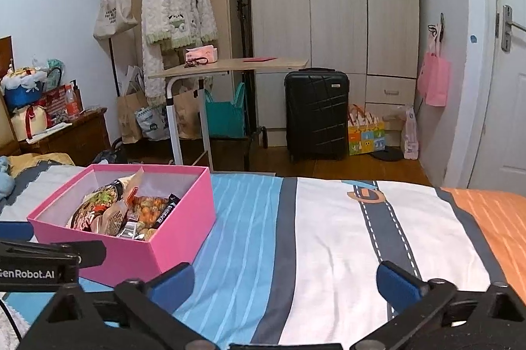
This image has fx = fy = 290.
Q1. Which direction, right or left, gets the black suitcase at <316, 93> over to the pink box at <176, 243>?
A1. left

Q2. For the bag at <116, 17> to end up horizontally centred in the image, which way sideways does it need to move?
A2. right

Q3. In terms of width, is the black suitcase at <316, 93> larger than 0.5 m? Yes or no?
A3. no

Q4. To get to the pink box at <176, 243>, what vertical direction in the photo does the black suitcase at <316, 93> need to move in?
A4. down

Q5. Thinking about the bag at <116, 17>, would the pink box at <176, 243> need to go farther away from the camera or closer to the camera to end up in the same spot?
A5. farther

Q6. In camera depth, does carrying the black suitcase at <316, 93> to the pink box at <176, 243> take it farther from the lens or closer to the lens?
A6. closer

